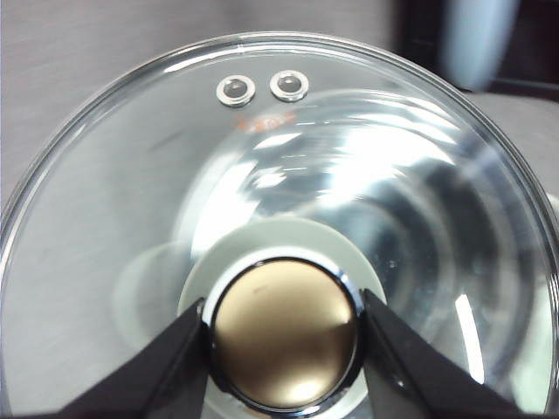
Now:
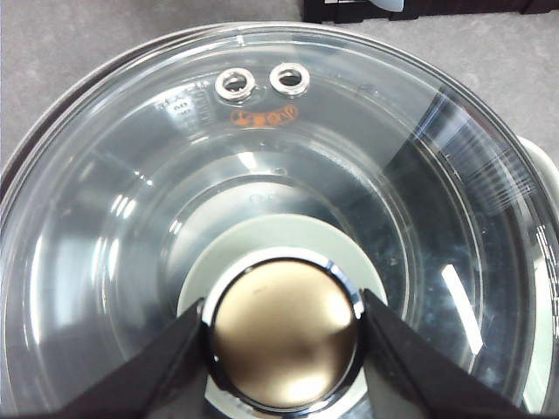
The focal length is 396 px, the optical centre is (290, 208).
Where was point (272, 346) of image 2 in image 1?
moved
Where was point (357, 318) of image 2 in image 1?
moved
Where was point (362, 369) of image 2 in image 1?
moved
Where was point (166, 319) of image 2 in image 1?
hidden
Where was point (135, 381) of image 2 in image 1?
on the gripper
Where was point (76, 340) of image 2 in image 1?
hidden
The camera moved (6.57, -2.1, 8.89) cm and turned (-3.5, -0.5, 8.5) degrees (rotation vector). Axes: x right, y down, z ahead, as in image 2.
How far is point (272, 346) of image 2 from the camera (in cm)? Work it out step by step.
In image 1: it moved, so can't triangulate
Estimated depth ≈ 11.0 cm
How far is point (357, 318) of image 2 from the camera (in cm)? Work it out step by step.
In image 1: it moved, so can't triangulate
Estimated depth ≈ 11.3 cm
